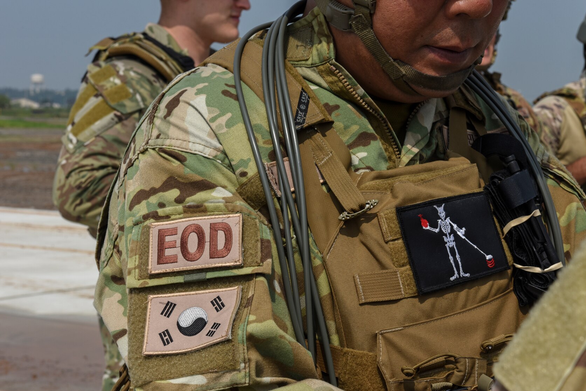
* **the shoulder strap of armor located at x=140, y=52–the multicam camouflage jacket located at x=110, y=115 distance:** 0.15 m
